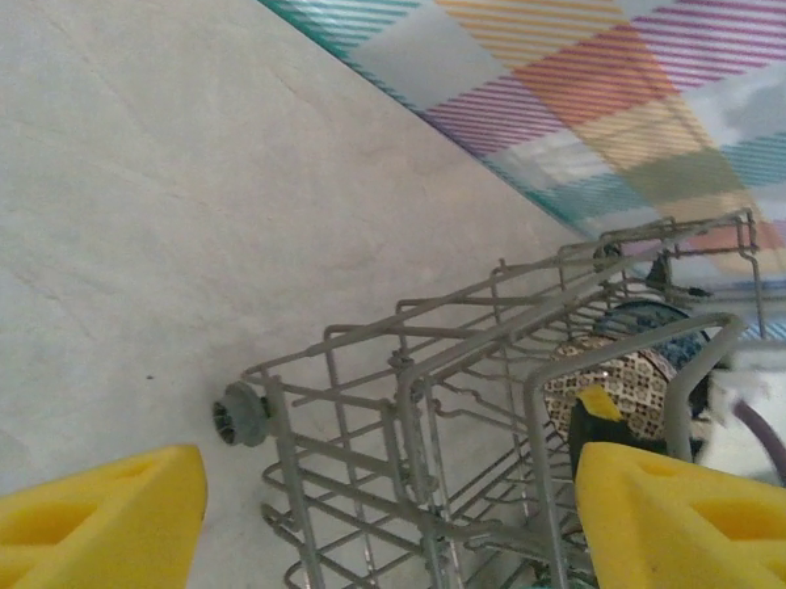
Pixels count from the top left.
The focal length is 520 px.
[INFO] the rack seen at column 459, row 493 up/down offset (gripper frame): Down: 27.1 centimeters
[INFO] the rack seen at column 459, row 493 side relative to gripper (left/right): Right
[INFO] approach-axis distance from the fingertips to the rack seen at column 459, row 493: 23.0 centimeters
